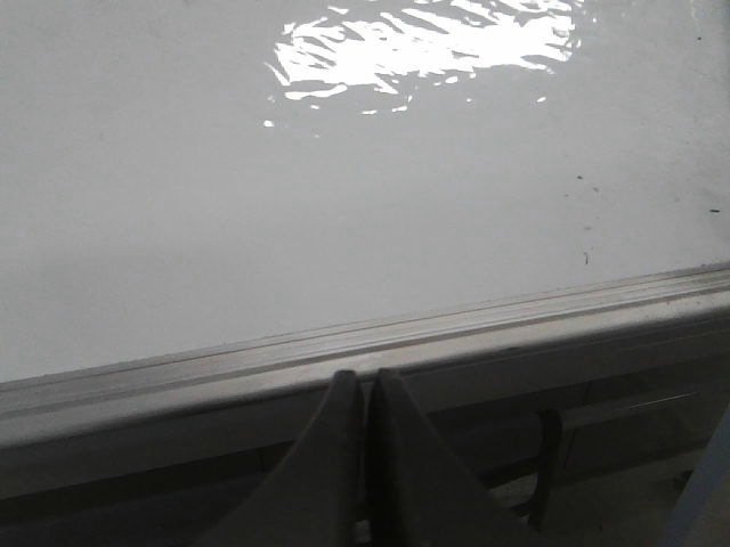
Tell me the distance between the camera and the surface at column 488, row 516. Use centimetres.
approximately 6.7 centimetres
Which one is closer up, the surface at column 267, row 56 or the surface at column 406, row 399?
the surface at column 406, row 399
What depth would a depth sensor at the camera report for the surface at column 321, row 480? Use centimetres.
approximately 7.4 centimetres
